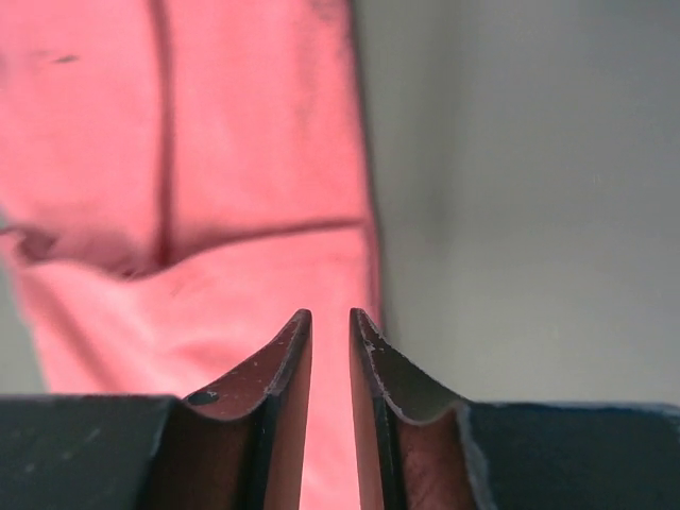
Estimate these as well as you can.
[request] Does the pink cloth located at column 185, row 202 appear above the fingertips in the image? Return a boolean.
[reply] true
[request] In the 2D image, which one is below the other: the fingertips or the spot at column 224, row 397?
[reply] the spot at column 224, row 397
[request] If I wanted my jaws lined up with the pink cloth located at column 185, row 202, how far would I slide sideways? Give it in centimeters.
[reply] left: 7.1 centimeters
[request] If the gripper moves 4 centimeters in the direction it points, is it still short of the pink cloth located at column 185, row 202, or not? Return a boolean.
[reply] true
